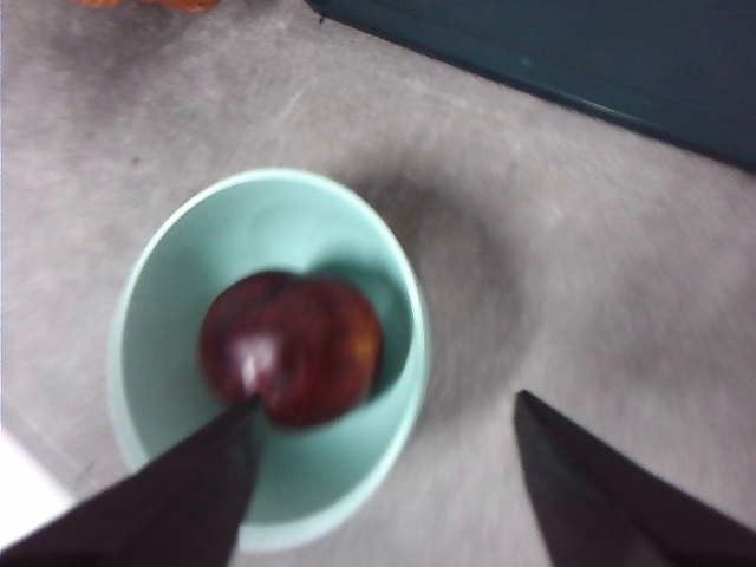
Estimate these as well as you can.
**Question:** Find the distance between the bowl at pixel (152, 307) and the camera.
**Answer:** 20.1 centimeters

**Question:** In this wrist-cam shot, is the bowl right of the fingers? Return a boolean.
**Answer:** false

**Question:** The plum, left or right of the fingertips, and how much?
**Answer:** left by 3.2 centimeters

**Question:** How far does the arm still need to advance before the fingertips are even with the plum?
**Answer:** 4.8 centimeters

